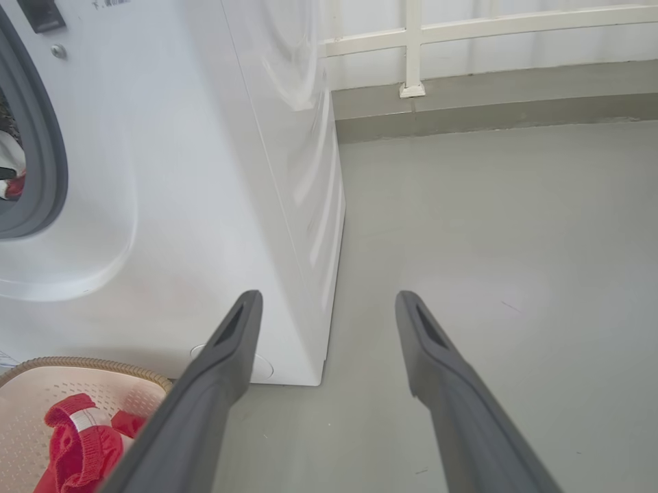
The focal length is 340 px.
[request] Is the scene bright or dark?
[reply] The scene is brightly lit.
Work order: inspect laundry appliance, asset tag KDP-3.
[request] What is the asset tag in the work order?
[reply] KDP-3
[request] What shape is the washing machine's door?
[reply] The door is round.
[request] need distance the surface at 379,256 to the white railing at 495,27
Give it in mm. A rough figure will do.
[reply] Around 791 mm
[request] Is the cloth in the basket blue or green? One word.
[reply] Red
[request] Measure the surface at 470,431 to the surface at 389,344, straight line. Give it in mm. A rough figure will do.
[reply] Around 481 mm
